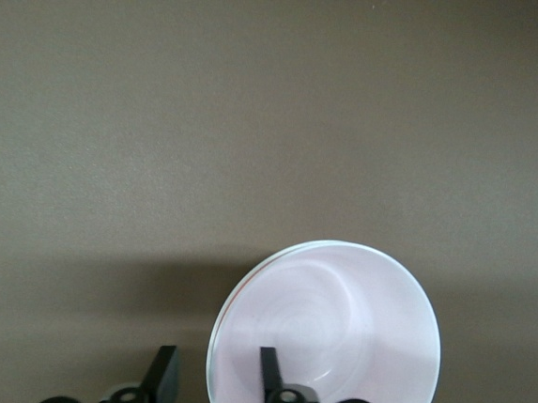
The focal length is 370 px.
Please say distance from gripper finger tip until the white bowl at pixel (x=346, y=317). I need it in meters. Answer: It measures 0.083m.
